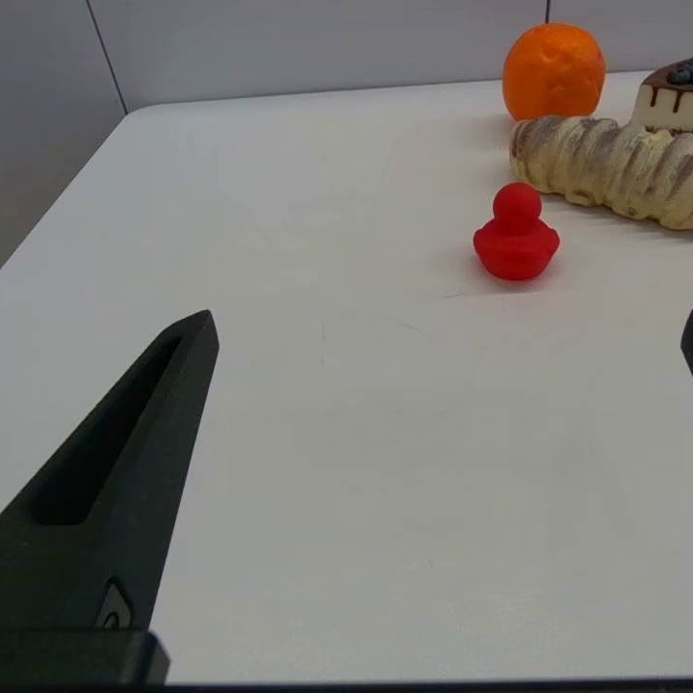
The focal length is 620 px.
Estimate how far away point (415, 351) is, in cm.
29.9
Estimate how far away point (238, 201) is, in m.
0.428
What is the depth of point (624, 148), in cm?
36.8
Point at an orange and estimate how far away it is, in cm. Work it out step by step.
Pixel: (553, 75)
Opposite edges: (502, 73), (605, 66)
Apparent span = sqrt((605 - 502)^2 + (73 - 66)^2) = 103 px
Actual span ≈ 7.3 cm
Depth = focal length * actual span / apparent span = 620 * 7.3 / 103 = 43.9 cm
